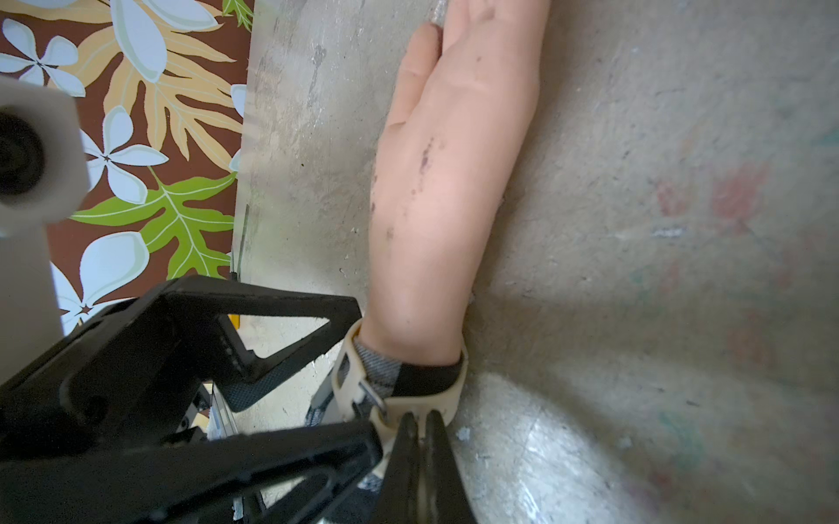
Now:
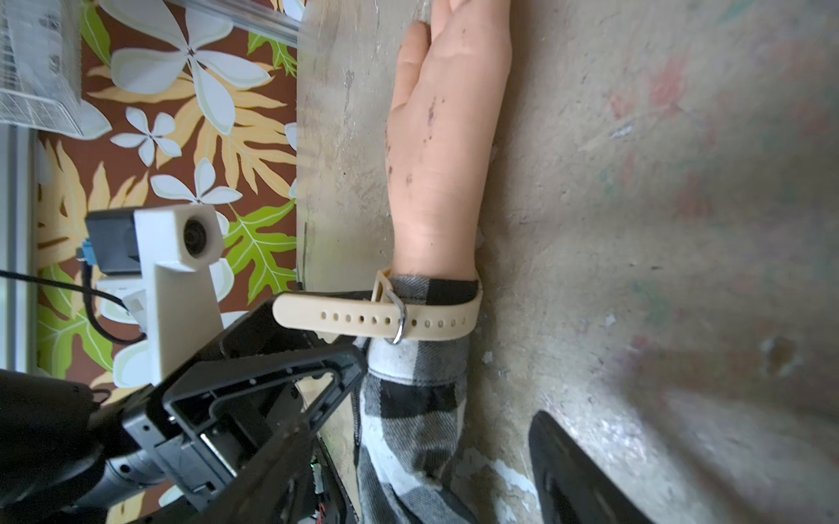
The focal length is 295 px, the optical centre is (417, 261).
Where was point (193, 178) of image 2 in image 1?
[101, 129]
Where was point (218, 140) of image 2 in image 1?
[140, 86]
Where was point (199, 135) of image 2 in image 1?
[114, 76]
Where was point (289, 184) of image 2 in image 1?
[230, 154]
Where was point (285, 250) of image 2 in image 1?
[218, 230]
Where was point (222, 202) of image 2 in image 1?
[140, 164]
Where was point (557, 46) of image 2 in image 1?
[596, 103]
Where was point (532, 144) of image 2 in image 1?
[548, 209]
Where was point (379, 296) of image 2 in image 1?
[344, 373]
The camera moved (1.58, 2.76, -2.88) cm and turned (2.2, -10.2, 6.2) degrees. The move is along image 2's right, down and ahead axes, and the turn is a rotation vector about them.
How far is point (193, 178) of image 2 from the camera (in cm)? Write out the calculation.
Same point in image 1: (101, 129)
Lens distortion: small
Without the rotation = (101, 129) rotated by (-2.2, 10.2, -6.2) degrees = (190, 187)
Disparity in y = 187 − 178 = 9 px, too small to triangulate
Estimated depth ≈ 58.8 cm
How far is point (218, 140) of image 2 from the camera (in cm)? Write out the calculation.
Same point in image 1: (140, 86)
Lens distortion: small, but non-square pixels can throw off triangulation
Estimated depth ≈ 61.0 cm
